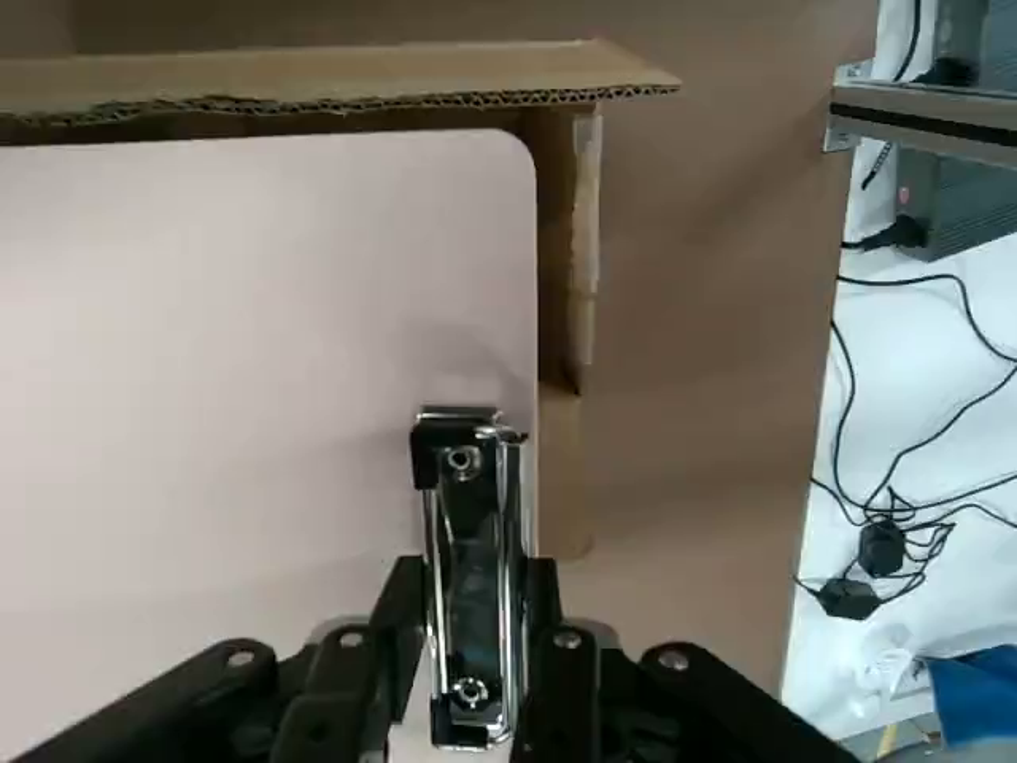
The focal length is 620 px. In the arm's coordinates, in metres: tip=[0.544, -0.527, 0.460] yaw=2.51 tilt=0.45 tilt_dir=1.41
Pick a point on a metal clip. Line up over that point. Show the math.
Metal clip: pixel (464, 464)
Where the gripper would land: (478, 590)
Error right in the image ≈ 0.000 m
Error up in the image ≈ 0.029 m
Image right, in the arm's axes = (cos(yaw), sin(yaw)) = (cos(2.51), sin(2.51)) = (-0.807, 0.590)
Image up, in the arm's axes = (-sin(yaw), cos(yaw)) = (-0.590, -0.807)
Move = error right * image right + error up * image up = 0.000 * (-0.807, 0.590) + 0.029 * (-0.590, -0.807) = (-0.017, -0.023) m
Goal = tip + move = (0.544, -0.527) + (-0.017, -0.023) = (0.527, -0.550) m
Distance to move = sqrt((-0.017)^2 + (-0.023)^2) = 0.029 m
Lined up to begin with (within 0.02 m)? 0.029 >= 0.02, so no
